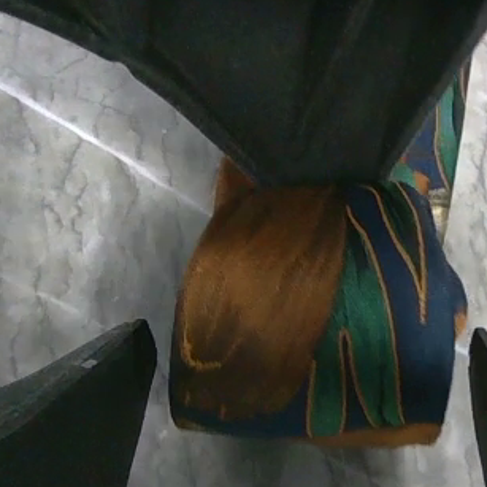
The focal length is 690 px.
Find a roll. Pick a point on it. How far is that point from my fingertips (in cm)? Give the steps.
Where the fingertips would meet: pixel (309, 343), depth ≈ 14.9 cm
Roll: pixel (302, 322), depth ≈ 12.6 cm
Forward = object depth - fingertip depth = 12.6 - 14.9 = -2.3 cm
Right of the fingertips ≈ 0.0 cm
Down from the fingertips ≈ -0.6 cm
Distance = √(forward² + right² + down²) = √((-2.3)² + 0.0² + (-0.6)²) = 2.4 cm
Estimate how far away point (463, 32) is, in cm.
11.8
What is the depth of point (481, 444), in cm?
13.6
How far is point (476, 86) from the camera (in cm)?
21.0
